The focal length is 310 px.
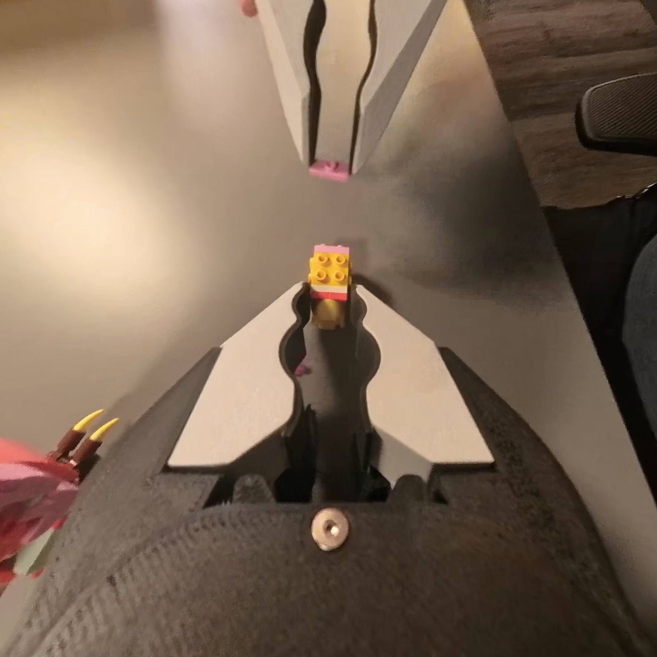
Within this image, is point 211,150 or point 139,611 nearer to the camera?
point 139,611

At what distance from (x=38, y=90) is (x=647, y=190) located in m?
0.52

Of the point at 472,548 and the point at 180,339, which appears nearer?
the point at 472,548

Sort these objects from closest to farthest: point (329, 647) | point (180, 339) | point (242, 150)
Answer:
point (329, 647) < point (180, 339) < point (242, 150)

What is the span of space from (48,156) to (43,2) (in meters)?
0.15

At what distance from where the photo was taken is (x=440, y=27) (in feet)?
0.68

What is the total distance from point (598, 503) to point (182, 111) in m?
0.30

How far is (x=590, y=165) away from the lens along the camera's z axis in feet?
3.09

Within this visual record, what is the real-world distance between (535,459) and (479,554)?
2.7cm

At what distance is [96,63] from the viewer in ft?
0.68

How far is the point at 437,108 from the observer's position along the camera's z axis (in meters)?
0.19

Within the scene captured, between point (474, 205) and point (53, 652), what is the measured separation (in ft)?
0.68

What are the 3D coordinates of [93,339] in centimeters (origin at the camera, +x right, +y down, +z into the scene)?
(-11.6, 0.5, 15.4)

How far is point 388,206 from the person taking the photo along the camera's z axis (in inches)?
6.71

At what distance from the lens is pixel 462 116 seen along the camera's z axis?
186 millimetres

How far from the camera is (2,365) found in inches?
5.98

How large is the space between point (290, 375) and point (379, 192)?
0.13 m

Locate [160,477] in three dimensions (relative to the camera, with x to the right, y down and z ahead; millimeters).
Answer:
(-33, 29, 63)

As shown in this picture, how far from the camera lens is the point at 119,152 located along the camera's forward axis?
18.5 centimetres

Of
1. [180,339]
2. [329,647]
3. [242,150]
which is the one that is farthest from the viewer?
[242,150]

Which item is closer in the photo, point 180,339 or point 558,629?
point 558,629

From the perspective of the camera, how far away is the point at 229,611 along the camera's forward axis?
43mm

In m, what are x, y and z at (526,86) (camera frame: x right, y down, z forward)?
(0.698, -0.857, 1.039)
